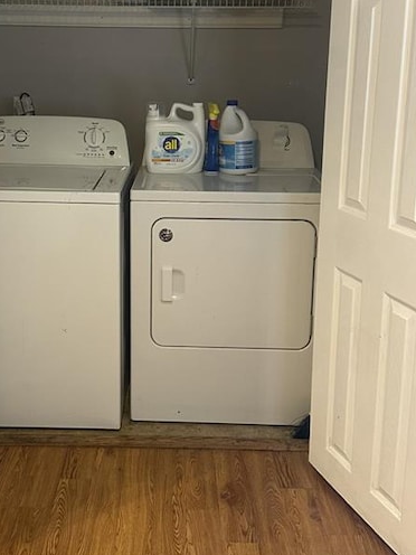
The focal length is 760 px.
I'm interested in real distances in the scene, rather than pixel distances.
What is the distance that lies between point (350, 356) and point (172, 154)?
101 centimetres

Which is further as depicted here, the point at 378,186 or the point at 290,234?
the point at 290,234

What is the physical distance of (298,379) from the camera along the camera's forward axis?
2644mm

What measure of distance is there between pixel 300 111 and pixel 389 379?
177 centimetres

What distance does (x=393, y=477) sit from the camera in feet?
6.74

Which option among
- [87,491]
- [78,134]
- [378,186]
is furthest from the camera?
[78,134]

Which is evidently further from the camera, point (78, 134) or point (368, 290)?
point (78, 134)

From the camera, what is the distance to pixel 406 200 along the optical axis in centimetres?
187

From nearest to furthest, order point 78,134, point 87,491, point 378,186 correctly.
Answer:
point 378,186
point 87,491
point 78,134

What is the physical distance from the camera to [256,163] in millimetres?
2826

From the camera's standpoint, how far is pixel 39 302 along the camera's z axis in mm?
2486

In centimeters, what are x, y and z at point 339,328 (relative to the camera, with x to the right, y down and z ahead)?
(38, 14, 222)

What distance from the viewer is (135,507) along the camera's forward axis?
7.45ft

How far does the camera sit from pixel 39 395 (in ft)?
8.47

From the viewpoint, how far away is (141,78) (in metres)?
3.39

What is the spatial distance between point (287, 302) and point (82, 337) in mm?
697

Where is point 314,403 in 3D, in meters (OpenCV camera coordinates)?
(0.33, 0.38, 2.39)

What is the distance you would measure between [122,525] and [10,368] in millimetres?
678

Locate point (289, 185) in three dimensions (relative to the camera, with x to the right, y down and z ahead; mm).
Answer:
(275, -315, 2585)

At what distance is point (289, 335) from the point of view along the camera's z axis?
2.60 m

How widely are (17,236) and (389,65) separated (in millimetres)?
1264

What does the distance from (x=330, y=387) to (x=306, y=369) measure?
1.10 ft

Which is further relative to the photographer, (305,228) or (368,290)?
(305,228)
